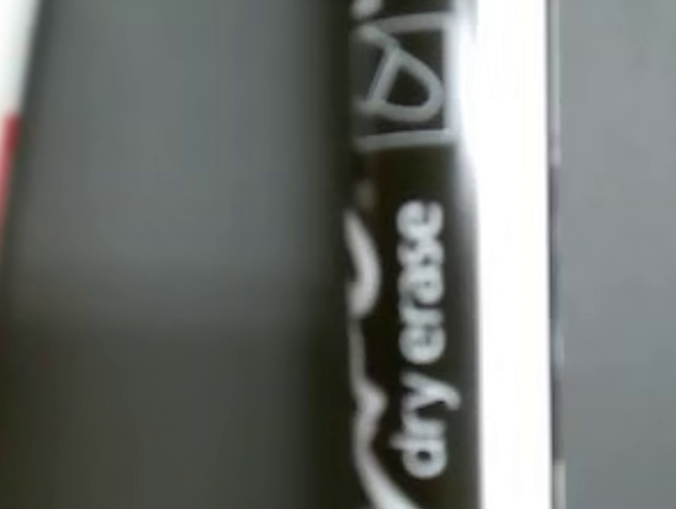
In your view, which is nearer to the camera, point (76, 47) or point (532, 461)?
point (532, 461)

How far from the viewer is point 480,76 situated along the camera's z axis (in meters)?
0.060

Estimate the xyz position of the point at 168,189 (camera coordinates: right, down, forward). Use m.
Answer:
(-0.016, -0.006, 0.082)

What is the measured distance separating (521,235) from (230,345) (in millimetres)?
34

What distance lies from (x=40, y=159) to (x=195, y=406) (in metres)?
0.028

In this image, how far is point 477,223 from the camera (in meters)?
0.060

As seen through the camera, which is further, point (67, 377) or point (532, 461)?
point (67, 377)

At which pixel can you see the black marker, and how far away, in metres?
(443, 260), 0.060 metres

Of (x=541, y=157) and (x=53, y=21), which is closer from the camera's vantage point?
(x=541, y=157)

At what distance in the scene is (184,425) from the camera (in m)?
0.083

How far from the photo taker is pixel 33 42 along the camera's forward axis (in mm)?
83

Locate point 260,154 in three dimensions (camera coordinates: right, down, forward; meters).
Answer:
(-0.008, -0.010, 0.082)

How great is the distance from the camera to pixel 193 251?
3.24 inches

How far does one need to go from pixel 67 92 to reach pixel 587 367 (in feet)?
0.191

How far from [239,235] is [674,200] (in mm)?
44

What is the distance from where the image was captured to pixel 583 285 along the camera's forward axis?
0.079 metres

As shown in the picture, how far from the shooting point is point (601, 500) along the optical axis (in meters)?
0.080

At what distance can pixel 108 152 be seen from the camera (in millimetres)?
83
